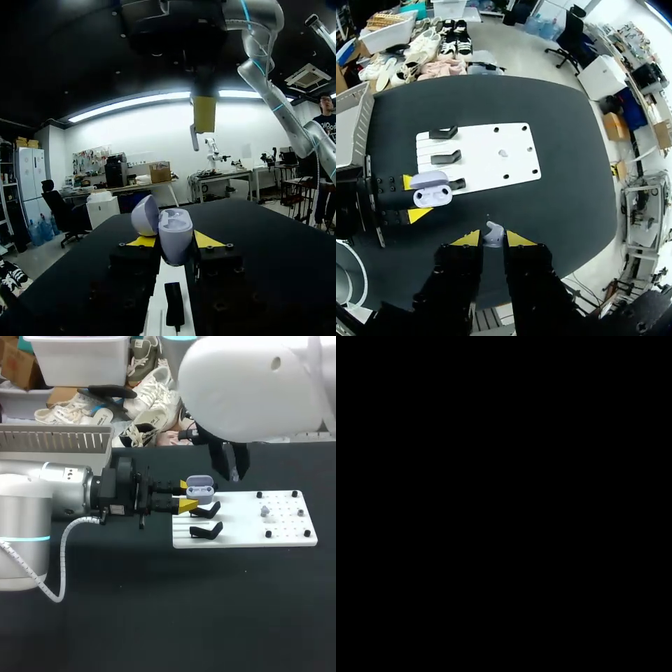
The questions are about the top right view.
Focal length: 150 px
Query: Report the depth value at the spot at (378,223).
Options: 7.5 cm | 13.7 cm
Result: 13.7 cm
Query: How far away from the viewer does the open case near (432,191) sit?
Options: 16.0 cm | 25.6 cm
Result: 16.0 cm
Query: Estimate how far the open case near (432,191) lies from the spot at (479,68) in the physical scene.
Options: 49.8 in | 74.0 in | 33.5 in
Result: 49.8 in
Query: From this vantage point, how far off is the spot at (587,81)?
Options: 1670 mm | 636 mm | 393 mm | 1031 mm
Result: 1670 mm
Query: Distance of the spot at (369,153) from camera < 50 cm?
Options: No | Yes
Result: Yes
